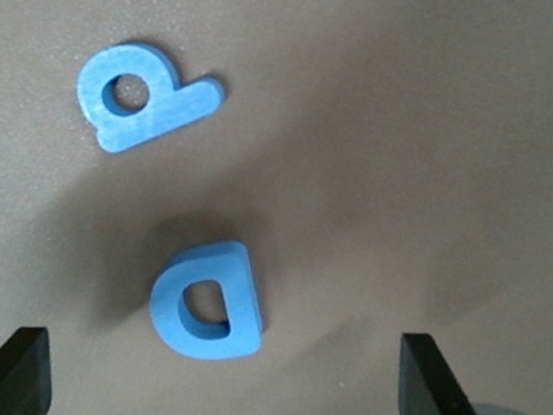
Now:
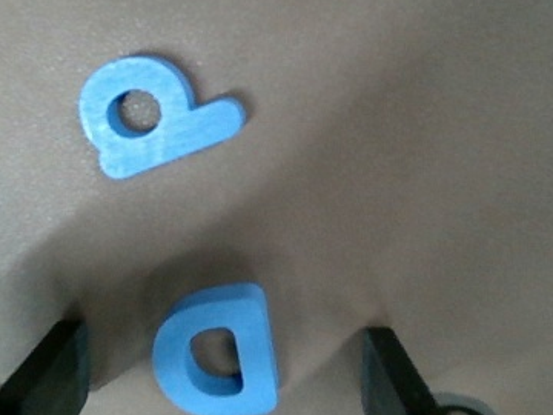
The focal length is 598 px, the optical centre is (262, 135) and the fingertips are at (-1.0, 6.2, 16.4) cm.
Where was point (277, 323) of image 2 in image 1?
[259, 275]
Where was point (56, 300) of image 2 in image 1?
[63, 261]
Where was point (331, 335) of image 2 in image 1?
[308, 285]
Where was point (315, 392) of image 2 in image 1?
[295, 335]
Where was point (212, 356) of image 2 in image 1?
[202, 305]
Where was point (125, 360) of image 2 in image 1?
[126, 309]
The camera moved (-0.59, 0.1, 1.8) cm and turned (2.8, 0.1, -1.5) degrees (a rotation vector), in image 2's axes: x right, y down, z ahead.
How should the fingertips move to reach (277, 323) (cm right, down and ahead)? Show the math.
In image 1: (259, 275)
Lens distortion: small
Corrected for the turn = (259, 275) rotated by (-2.8, -0.1, 1.5) degrees = (254, 306)
Shift in x = 254 - 277 = -23 px
Pixels from centre = 254 - 262 = -8 px
Depth = (focal length · move right - pixels from centre · move ahead) / shift = (598 · (-0.59) - (-8) · 1.8) / (-23) = (-352.82 - (-14.4)) / (-23) = -338.42 / (-23) = 14.7 cm
Right of the camera = (x - centre x) · depth / focal length = (277 - 262) · 14.7 / 598 = 0.4 cm
Down from the camera = (y - centre y) · depth / focal length = (323 - 135) · 14.7 / 598 = 4.6 cm
Offset = (right, down, depth) - fingertips = (0.4, 4.6, 14.7) - (-1.0, 6.2, 16.4) = (1.4, -1.6, -1.7) cm
Would closing now pinch that exact spot? maybe
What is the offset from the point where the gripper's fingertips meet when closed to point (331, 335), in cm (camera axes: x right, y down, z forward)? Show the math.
In image 1: (308, 285)
Lens distortion: small
Corrected for the turn = (308, 285) rotated by (-2.8, -0.1, 1.5) degrees = (303, 318)
Shift in x = 303 - 331 = -28 px
Pixels from centre = 303 - 262 = 41 px
Depth = (focal length · move right - pixels from centre · move ahead) / shift = (598 · (-0.59) - 41 · 1.8) / (-28) = (-352.82 - 73.8) / (-28) = -426.62 / (-28) = 15.2 cm
Right of the camera = (x - centre x) · depth / focal length = (331 - 262) · 15.2 / 598 = 1.8 cm
Down from the camera = (y - centre y) · depth / focal length = (335 - 135) · 15.2 / 598 = 5.1 cm
Offset = (right, down, depth) - fingertips = (1.8, 5.1, 15.2) - (-1.0, 6.2, 16.4) = (2.8, -1.1, -1.2) cm
Would closing now pinch that exact spot? maybe
